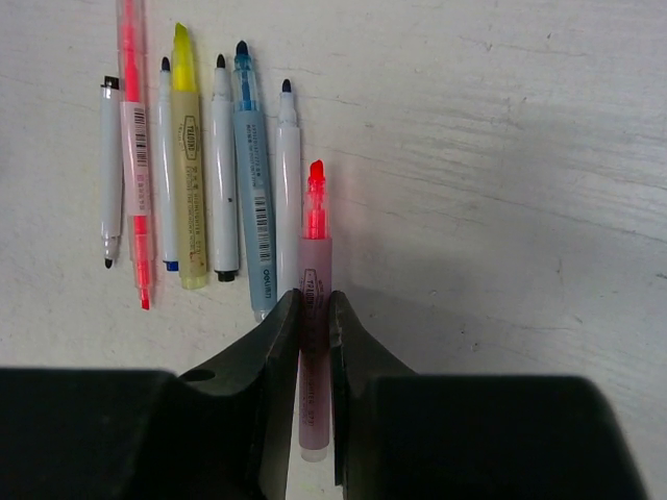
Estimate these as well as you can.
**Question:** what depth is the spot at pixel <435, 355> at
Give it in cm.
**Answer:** 14.5 centimetres from the camera.

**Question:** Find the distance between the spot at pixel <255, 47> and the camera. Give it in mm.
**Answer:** It's about 153 millimetres away.

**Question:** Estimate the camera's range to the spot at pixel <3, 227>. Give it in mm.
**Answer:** It's 235 millimetres away.

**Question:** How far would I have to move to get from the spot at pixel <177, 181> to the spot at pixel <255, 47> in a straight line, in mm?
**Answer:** It's about 62 millimetres.

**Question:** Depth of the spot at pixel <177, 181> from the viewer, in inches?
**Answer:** Looks like 6.7 inches.

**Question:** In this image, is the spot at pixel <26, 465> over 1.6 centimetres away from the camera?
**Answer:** yes

